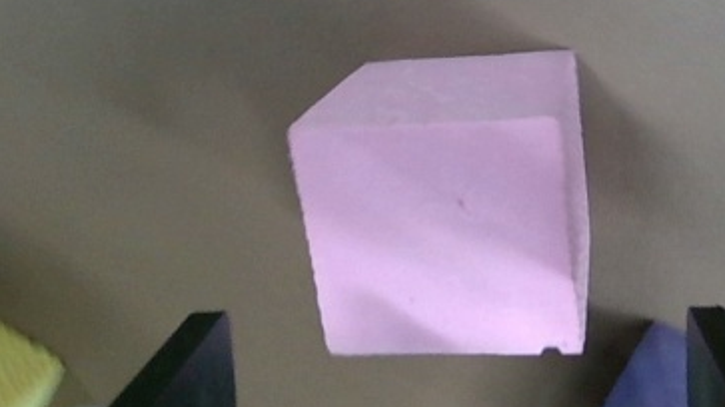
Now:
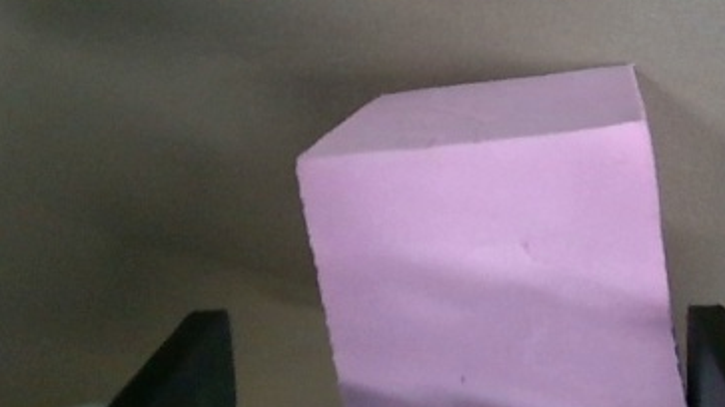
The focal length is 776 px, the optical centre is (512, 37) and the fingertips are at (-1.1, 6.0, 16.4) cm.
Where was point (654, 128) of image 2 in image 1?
[581, 108]
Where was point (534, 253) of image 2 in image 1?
[468, 210]
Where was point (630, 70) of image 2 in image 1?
[570, 56]
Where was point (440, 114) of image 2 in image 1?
[407, 90]
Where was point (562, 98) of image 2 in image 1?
[507, 83]
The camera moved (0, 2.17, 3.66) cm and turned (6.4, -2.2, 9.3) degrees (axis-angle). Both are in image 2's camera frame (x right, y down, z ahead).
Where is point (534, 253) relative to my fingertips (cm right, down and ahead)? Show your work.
In image 1: (468, 210)
Lens distortion: small
Corrected for the turn = (468, 210) rotated by (-6.4, 2.2, -9.3) degrees = (533, 306)
Disparity in y = 306 - 253 = 53 px
Pixels from centre = 306 - 37 = 269 px
Depth = (focal length * move down - pixels from centre * move ahead) / disparity = (776 * 2.17 - 269 * 3.66) / 53 = (1683.92 - 984.54) / 53 = 699.38 / 53 = 13.2 cm
Right of the camera = (x - centre x) * depth / focal length = (534 - 512) * 13.2 / 776 = 0.4 cm
Down from the camera = (y - centre y) * depth / focal length = (253 - 37) * 13.2 / 776 = 3.7 cm
From the fingertips = (right, down, depth) - fingertips = (0.4, 3.7, 13.2) - (-1.1, 6.0, 16.4) = (1.5, -2.3, -3.2) cm
Between the fingers? no
